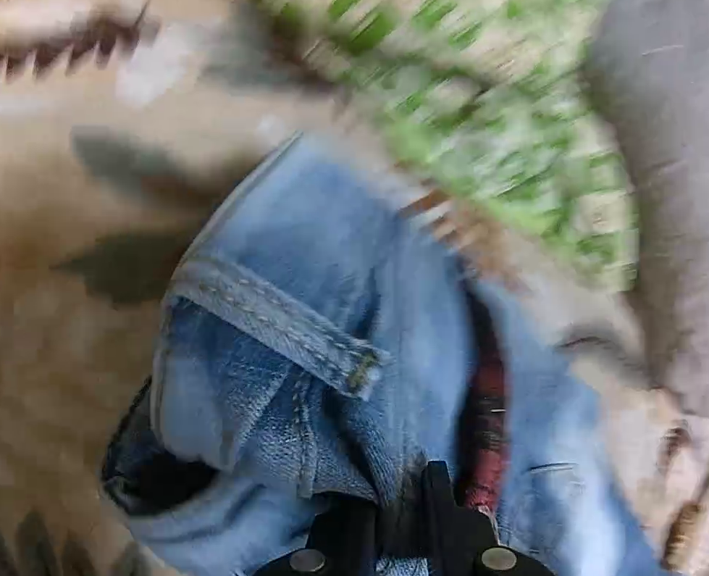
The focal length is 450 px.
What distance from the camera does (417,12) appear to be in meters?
0.267

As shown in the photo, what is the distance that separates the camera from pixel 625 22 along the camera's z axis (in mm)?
329

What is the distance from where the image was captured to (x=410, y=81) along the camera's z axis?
1.026 ft

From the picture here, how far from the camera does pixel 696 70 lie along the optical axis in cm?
31.8

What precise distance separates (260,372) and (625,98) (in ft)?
1.389

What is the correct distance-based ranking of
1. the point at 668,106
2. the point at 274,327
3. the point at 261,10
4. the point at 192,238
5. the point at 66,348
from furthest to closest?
the point at 668,106 → the point at 261,10 → the point at 192,238 → the point at 66,348 → the point at 274,327

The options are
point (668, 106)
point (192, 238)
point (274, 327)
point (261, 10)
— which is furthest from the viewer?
point (668, 106)

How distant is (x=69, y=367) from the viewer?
16.2 centimetres

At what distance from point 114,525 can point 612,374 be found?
1.400ft

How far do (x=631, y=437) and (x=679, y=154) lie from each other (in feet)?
0.950

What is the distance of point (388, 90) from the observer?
316mm

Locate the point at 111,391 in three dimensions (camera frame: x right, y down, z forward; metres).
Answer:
(-0.106, 0.040, 0.169)

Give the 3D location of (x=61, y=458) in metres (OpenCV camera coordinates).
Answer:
(-0.124, 0.064, 0.145)

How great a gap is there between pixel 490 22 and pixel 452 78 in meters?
0.054

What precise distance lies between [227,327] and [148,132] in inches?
6.83

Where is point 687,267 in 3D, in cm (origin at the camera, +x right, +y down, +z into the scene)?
(33.3, -3.5, 36.0)

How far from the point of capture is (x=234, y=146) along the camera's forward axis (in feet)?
0.835

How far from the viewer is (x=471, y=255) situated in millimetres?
324

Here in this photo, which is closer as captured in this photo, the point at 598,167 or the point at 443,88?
the point at 443,88

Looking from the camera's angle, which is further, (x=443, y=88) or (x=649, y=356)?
(x=649, y=356)

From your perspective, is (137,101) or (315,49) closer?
(137,101)

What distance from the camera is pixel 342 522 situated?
0.094 metres

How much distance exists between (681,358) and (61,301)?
1.779 ft
